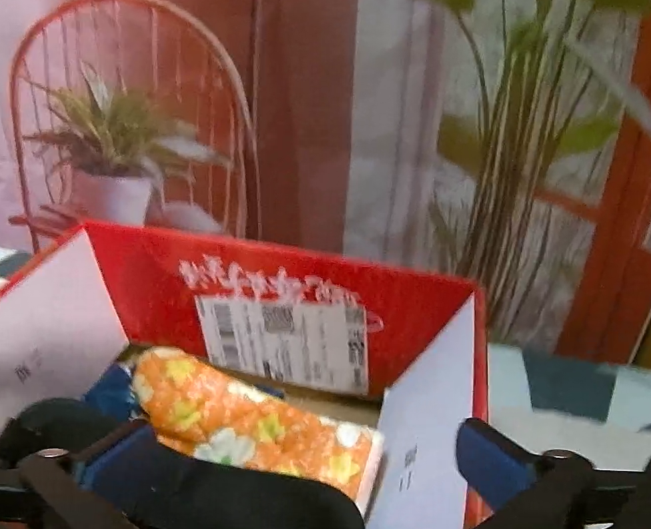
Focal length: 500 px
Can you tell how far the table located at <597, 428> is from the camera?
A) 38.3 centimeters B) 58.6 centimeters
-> A)
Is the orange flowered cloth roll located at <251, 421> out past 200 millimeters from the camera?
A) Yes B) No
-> A)
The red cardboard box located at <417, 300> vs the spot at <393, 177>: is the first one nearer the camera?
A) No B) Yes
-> B)
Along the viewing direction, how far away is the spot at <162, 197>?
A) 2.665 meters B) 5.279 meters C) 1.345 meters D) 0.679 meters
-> D)
